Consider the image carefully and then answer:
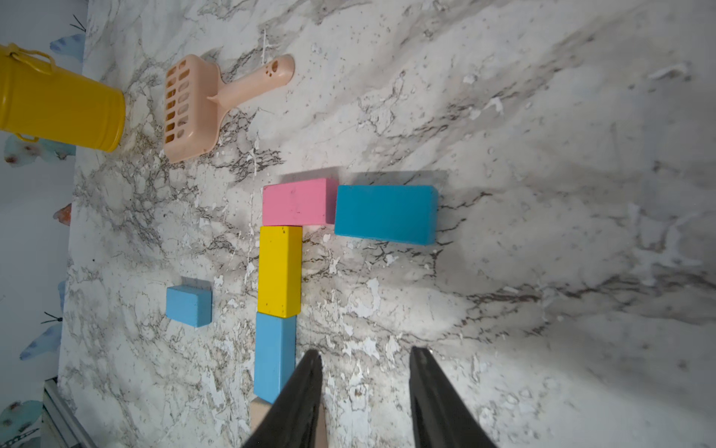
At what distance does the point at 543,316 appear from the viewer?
0.384 ft

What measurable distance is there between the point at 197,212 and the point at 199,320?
3.99 inches

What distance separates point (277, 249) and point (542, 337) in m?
0.161

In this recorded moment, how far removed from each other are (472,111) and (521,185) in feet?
0.149

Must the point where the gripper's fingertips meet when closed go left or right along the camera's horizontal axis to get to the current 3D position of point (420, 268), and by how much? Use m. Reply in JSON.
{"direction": "right", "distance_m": 0.035}

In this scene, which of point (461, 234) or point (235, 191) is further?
point (235, 191)

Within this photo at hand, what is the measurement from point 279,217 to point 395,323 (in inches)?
4.10

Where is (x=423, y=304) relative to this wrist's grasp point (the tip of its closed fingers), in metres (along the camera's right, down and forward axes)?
(0.036, -0.007, 0.049)

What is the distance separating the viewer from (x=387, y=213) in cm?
13.9

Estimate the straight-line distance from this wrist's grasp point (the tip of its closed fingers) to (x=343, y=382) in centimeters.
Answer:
8.8

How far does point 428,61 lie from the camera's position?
0.149 metres

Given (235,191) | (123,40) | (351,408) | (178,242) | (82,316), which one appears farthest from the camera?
(82,316)

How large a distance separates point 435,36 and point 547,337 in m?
0.162

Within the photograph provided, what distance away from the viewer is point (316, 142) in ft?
0.618

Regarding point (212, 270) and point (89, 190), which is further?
point (89, 190)

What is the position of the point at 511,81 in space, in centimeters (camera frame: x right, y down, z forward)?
(7.8, -6.7, 12.8)

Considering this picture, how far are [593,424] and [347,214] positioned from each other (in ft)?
0.473

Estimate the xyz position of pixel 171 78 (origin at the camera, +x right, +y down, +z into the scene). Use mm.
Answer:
(-190, -136, 252)

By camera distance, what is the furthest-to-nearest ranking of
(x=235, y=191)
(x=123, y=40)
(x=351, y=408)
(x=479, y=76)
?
(x=123, y=40), (x=235, y=191), (x=351, y=408), (x=479, y=76)

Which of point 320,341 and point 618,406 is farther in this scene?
point 320,341

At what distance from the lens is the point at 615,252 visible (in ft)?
0.348

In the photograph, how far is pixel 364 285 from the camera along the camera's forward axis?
0.535 ft

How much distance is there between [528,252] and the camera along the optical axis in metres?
0.121

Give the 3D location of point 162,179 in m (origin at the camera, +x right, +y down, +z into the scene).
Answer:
(-0.239, -0.048, 0.303)

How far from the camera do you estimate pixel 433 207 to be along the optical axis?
132 millimetres

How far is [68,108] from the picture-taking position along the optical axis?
0.313m

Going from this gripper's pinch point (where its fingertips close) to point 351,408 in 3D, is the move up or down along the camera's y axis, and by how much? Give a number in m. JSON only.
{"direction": "down", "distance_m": 0.063}
